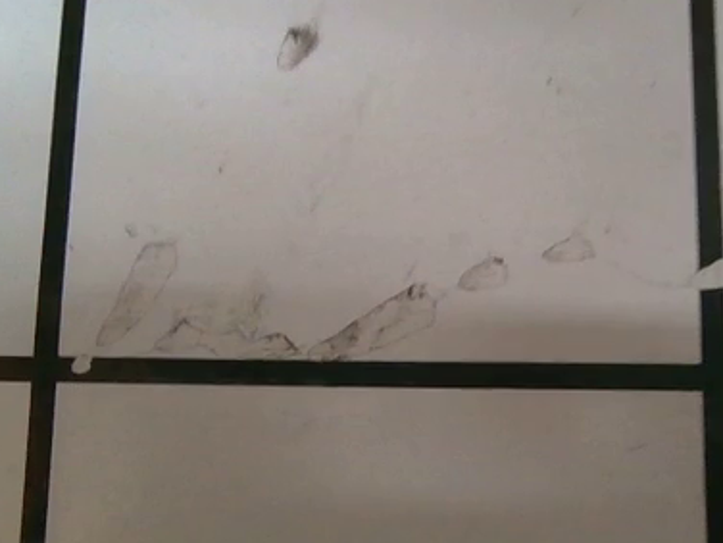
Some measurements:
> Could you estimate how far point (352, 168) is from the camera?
approximately 11.8 centimeters
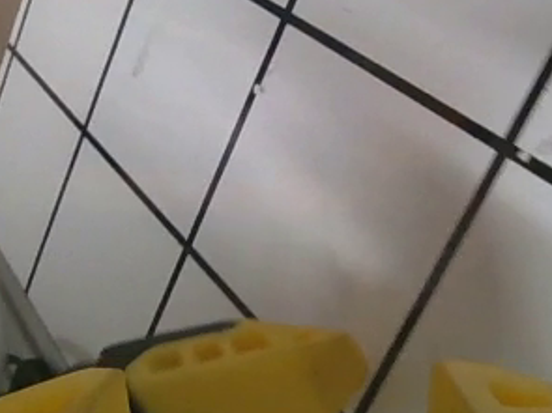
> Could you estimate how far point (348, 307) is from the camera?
approximately 24.0 centimeters
